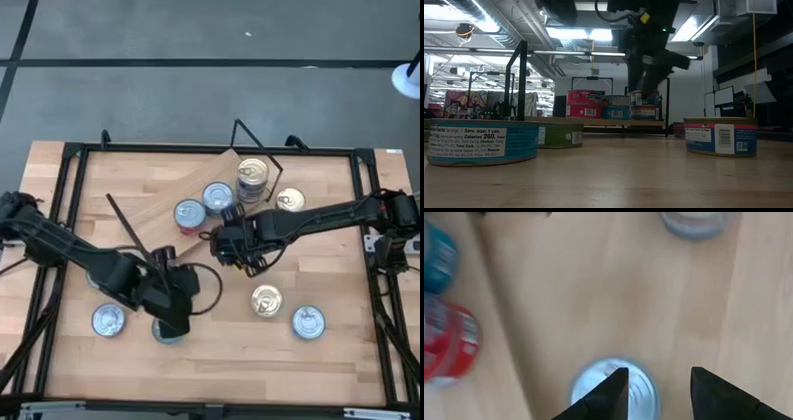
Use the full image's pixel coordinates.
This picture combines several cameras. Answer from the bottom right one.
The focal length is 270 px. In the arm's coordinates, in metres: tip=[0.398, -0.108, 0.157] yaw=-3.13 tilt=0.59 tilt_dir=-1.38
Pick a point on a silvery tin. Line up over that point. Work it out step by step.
Silvery tin: at (642, 403)
Where the gripper would land: (662, 392)
Error right in the picture ≈ -0.018 m
Error up in the picture ≈ -0.010 m
Picture right, in the arm's axes = (cos(yaw), sin(yaw)) = (cos(-3.13), sin(-3.13)) = (-1.000, -0.012)
Picture up, in the arm's axes = (-sin(yaw), cos(yaw)) = (0.012, -1.000)
Move = error right * picture right + error up * picture up = -0.018 * (-1.000, -0.012) + (-0.010) * (0.012, -1.000) = (0.018, 0.010) m
Target = tip + move = (0.398, -0.108) + (0.018, 0.010) = (0.416, -0.098) m
Distance to move = sqrt(0.018^2 + 0.010^2) = 0.021 m
Lined up already (within 0.02 m)? 0.021 >= 0.02, so no
